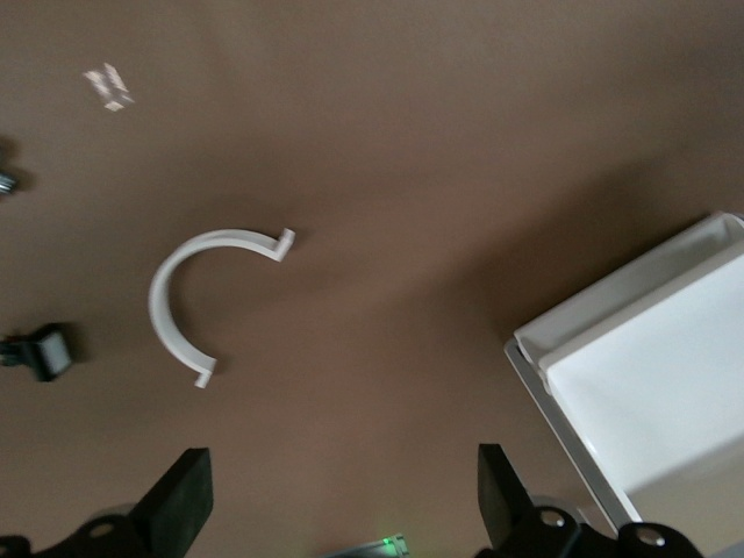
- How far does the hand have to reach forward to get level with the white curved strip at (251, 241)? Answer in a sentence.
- The forward distance from the fingertips along the gripper's pointing direction to the white curved strip at (251, 241) is 26.4 cm.
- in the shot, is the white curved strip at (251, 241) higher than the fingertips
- Yes.
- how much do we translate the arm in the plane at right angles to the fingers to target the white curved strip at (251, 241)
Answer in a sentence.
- To face the white curved strip at (251, 241) head-on, the hand should translate 10.6 cm left and 7.9 cm up.
